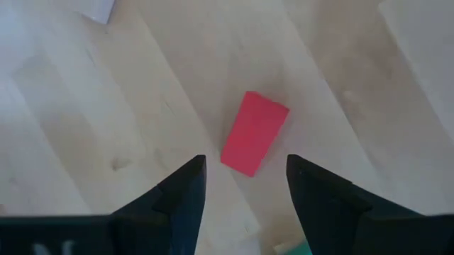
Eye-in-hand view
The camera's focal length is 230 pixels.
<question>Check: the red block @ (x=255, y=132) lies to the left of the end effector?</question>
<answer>no</answer>
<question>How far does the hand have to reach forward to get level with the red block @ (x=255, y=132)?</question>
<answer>6.1 cm</answer>
